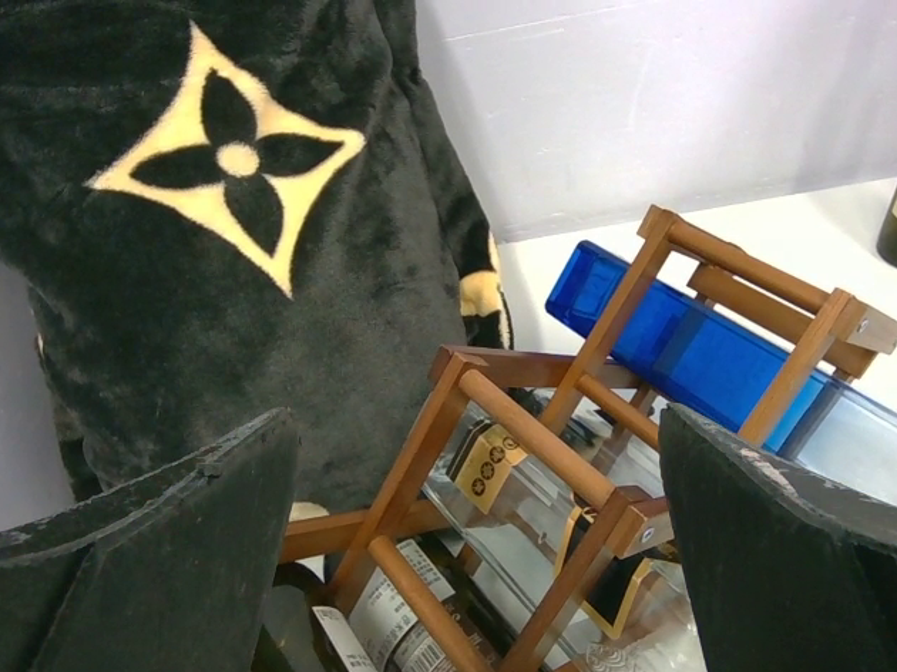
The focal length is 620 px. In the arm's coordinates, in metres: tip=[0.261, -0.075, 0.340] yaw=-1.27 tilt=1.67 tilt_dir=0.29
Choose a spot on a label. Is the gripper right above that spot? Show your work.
Label: pixel (339, 634)
Spot straight below the gripper: (534, 653)
Offset right in the image ≈ -0.094 m
Offset up in the image ≈ 0.018 m
Image right, in the arm's axes = (cos(yaw), sin(yaw)) = (cos(-1.27), sin(-1.27)) = (0.296, -0.955)
Image up, in the arm's axes = (-sin(yaw), cos(yaw)) = (0.955, 0.296)
Move = offset right × image right + offset up × image up = -0.094 × (0.296, -0.955) + 0.018 × (0.955, 0.296) = (-0.011, 0.095) m
New position = tip + move = (0.261, -0.075) + (-0.011, 0.095) = (0.250, 0.020) m
Length of the move = √((-0.011)² + 0.095²) = 0.096 m
Lined up (within 0.02 m)? 0.096 ≥ 0.02, so no
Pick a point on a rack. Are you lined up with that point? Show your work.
Rack: pixel (837, 331)
Spot straight below the gripper: (534, 653)
Offset right in the image ≈ 0.158 m
Offset up in the image ≈ 0.118 m
Image right, in the arm's axes = (cos(yaw), sin(yaw)) = (cos(-1.27), sin(-1.27)) = (0.296, -0.955)
Image up, in the arm's axes = (-sin(yaw), cos(yaw)) = (0.955, 0.296)
Move = offset right × image right + offset up × image up = 0.158 × (0.296, -0.955) + 0.118 × (0.955, 0.296) = (0.159, -0.116) m
New position = tip + move = (0.261, -0.075) + (0.159, -0.116) = (0.420, -0.191) m
Length of the move = √(0.159² + (-0.116)²) = 0.197 m
Lined up (within 0.02 m)? 0.197 ≥ 0.02, so no
